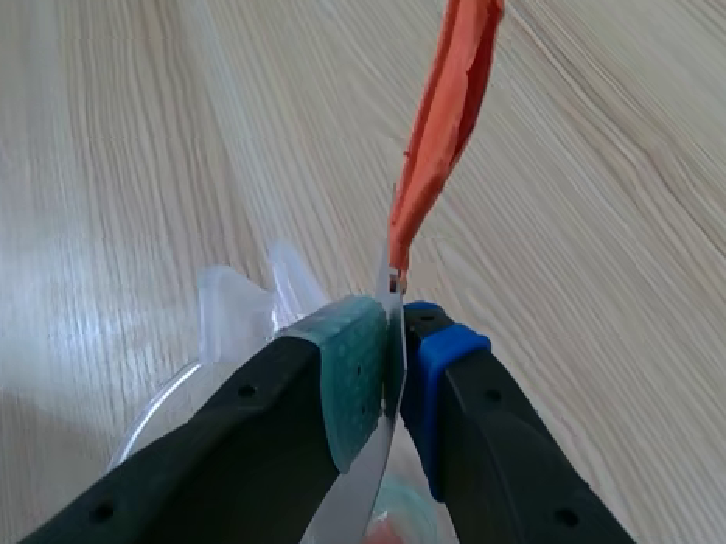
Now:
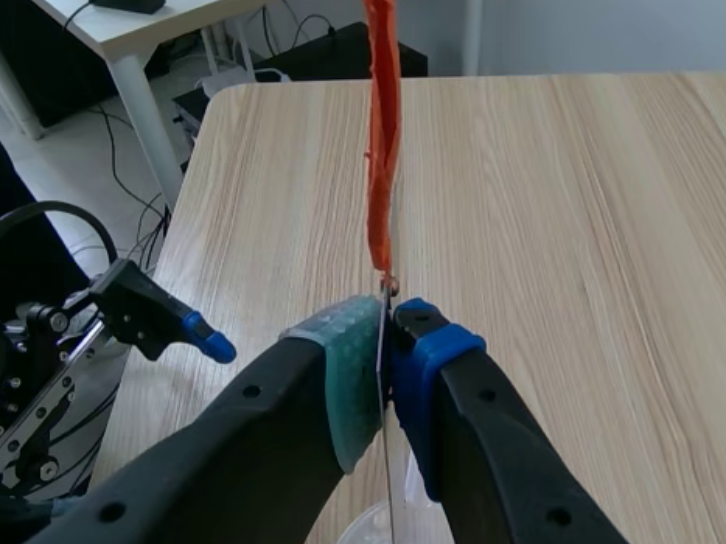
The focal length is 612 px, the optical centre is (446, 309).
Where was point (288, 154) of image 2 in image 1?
[7, 17]
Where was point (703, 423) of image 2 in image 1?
[655, 121]
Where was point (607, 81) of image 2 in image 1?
out of view
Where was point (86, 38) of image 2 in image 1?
out of view
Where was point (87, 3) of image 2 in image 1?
out of view
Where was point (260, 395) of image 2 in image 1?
on the gripper
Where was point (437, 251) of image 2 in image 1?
[237, 53]
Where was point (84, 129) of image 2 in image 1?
out of view
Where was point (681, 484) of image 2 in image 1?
[653, 206]
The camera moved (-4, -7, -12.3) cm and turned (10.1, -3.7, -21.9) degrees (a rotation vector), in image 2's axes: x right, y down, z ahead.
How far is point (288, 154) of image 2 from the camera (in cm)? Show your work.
In image 1: (7, 17)
Lens distortion: too large to triangulate
Depth ≈ 59.5 cm
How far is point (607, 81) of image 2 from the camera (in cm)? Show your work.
In image 1: out of view, so can't triangulate
Depth ≈ 68.7 cm
